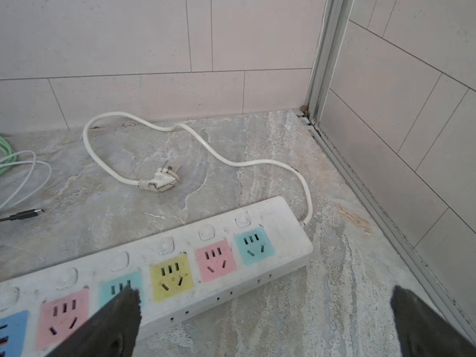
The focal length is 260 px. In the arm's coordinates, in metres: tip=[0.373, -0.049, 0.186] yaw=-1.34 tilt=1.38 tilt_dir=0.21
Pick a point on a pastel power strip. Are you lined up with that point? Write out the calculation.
Pastel power strip: at (188, 267)
Going straight down, the gripper lands: below the image
Offset right in the image ≈ -0.067 m
Offset up in the image ≈ 0.096 m
Image right, in the arm's axes = (cos(yaw), sin(yaw)) = (cos(-1.34), sin(-1.34)) = (0.229, -0.973)
Image up, in the arm's axes = (-sin(yaw), cos(yaw)) = (0.973, 0.229)
Move = offset right · image right + offset up · image up = -0.067 · (0.229, -0.973) + 0.096 · (0.973, 0.229) = (0.078, 0.087) m
New position = tip + move = (0.373, -0.049) + (0.078, 0.087) = (0.451, 0.038) m
Distance to move = √(0.078² + 0.087²) = 0.117 m
Lined up (within 0.02 m)? 0.117 ≥ 0.02, so no
